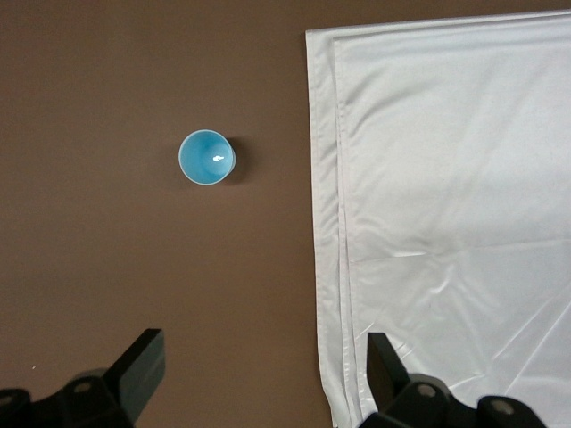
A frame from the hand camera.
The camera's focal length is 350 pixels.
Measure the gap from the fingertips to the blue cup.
roughly 17.5 inches
